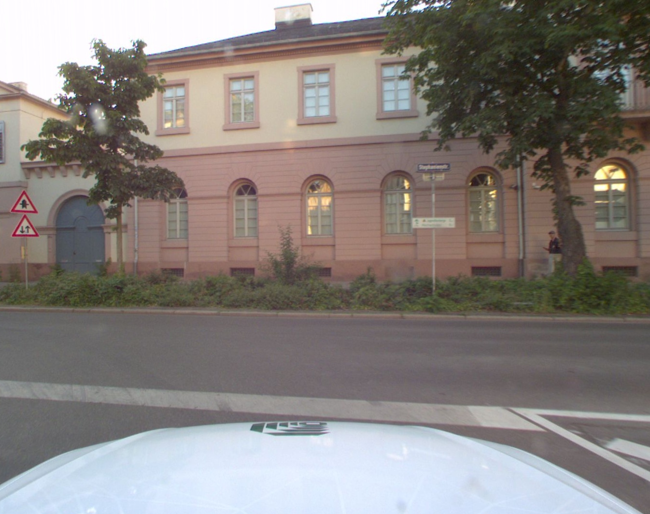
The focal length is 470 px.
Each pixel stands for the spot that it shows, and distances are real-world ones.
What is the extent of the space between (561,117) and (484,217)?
6685 millimetres

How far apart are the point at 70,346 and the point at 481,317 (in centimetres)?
831

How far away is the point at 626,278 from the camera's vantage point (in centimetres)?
1340

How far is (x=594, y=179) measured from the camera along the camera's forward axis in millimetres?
16474

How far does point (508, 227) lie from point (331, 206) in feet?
21.3

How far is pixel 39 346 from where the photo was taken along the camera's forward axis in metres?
6.92

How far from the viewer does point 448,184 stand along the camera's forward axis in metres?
17.6

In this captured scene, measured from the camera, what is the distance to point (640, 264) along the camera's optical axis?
16.3 m

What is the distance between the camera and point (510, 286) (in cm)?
1317

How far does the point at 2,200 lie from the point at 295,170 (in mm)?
13913

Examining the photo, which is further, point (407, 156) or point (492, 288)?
point (407, 156)

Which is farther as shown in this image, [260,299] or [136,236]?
[136,236]

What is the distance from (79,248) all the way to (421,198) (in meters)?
15.2

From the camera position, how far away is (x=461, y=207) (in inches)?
696

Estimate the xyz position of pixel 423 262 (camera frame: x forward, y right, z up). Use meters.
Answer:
(17.74, 3.54, -0.16)

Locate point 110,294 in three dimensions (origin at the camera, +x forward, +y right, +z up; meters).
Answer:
(12.93, -6.17, -1.06)

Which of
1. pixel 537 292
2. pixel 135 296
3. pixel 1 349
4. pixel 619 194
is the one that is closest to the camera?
pixel 1 349

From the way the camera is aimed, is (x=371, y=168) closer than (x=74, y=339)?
No

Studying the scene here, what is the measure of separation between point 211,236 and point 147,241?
9.65 feet

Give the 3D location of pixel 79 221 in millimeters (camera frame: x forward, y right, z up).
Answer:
(20563, -11358, 1599)

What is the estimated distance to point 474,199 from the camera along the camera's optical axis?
18042mm

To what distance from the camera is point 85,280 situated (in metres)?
13.0

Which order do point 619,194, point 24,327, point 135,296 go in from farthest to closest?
point 619,194 → point 135,296 → point 24,327
